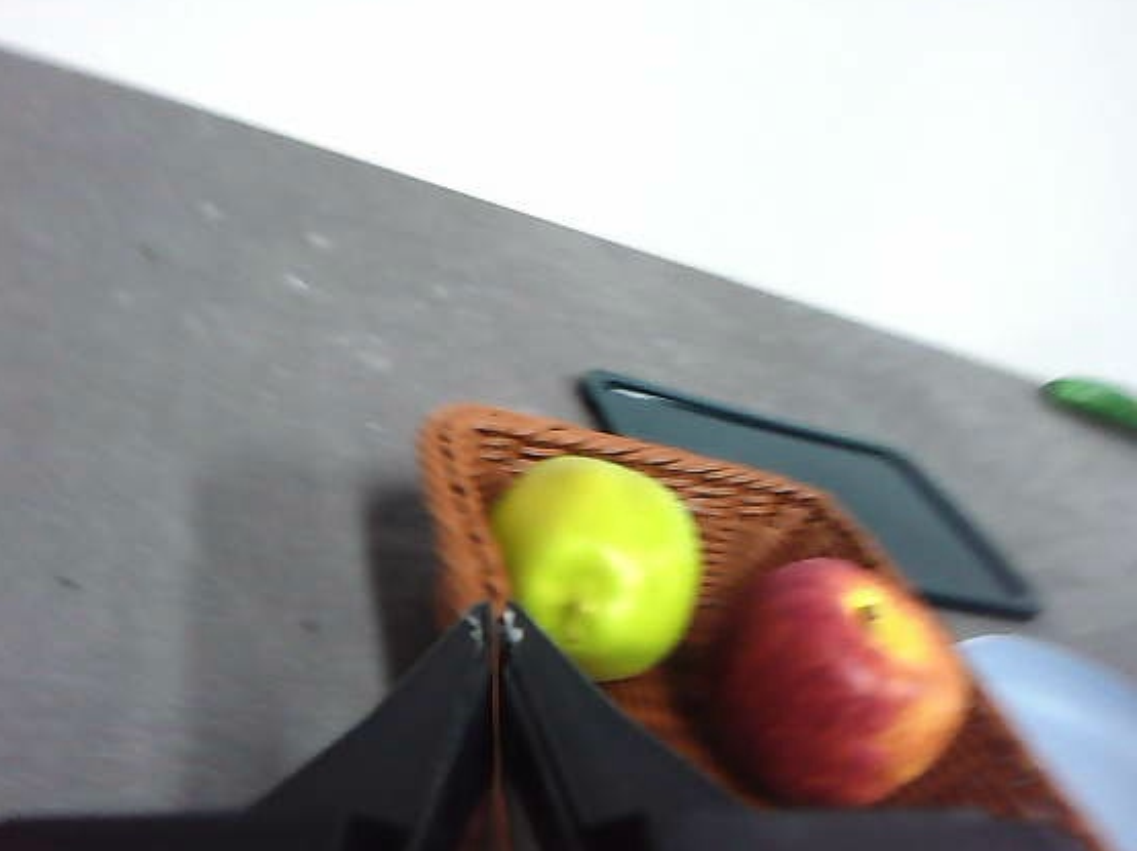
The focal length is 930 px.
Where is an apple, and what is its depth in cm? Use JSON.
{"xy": [838, 677], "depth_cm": 26.8}
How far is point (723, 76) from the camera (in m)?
0.773
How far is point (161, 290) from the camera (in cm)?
44.3
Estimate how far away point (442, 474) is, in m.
0.286
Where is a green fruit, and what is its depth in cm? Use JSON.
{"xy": [600, 564], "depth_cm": 26.3}
